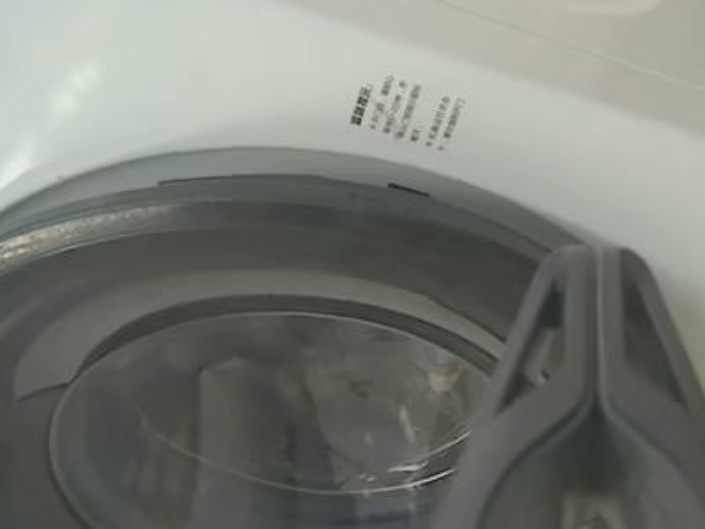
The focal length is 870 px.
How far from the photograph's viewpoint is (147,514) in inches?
25.19

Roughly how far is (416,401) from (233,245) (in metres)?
0.240

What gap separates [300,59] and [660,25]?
0.693 ft

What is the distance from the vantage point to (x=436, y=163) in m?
0.399

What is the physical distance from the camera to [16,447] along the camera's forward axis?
1.831 ft

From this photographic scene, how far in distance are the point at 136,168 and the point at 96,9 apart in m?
0.074

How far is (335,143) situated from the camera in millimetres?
400

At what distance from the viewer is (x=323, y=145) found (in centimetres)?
40.1

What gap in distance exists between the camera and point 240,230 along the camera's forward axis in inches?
15.62

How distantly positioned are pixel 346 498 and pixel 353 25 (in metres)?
0.409

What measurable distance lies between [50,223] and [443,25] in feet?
0.625

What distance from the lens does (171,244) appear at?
409 mm

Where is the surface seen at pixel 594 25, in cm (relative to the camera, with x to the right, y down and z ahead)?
(12.2, -12.3, 42.3)

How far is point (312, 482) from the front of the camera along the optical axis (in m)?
0.665

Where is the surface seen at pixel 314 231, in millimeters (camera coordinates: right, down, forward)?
(-16, -15, 392)

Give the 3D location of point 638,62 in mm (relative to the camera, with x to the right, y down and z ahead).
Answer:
(141, -100, 407)

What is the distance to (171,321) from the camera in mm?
469
